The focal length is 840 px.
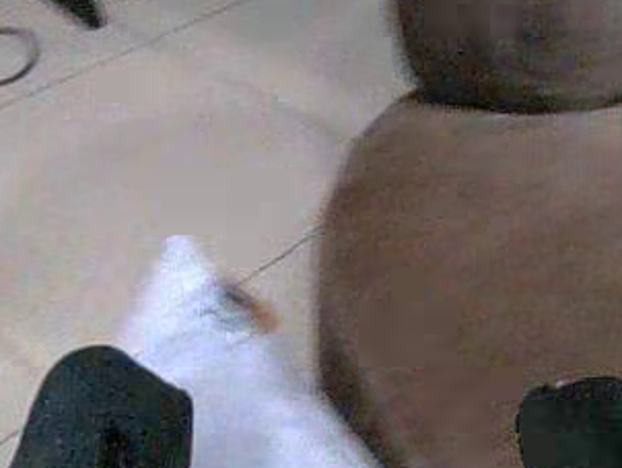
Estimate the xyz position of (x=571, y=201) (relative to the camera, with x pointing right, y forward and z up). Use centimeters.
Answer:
(14.2, 45.8, 1.7)

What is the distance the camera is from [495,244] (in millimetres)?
441

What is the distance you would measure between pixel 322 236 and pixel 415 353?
4.77 inches

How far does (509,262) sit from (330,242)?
108mm

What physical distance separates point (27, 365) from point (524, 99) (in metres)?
0.607

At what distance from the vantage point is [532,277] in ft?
1.372

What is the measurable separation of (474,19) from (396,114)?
89mm

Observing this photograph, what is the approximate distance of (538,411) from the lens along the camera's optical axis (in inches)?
3.95

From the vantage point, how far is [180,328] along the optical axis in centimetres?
41.5

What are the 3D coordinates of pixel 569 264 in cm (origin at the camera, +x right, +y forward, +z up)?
(13.0, 42.1, -1.6)

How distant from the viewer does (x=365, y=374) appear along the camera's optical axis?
414 millimetres

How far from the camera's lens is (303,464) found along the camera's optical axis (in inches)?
13.23

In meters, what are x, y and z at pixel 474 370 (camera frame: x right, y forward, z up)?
(0.077, 0.386, -0.064)

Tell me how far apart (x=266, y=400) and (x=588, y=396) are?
0.284 m

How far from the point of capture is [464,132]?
20.73 inches

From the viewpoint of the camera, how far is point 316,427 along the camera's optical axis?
0.355 metres

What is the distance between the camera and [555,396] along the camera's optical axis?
0.099 m
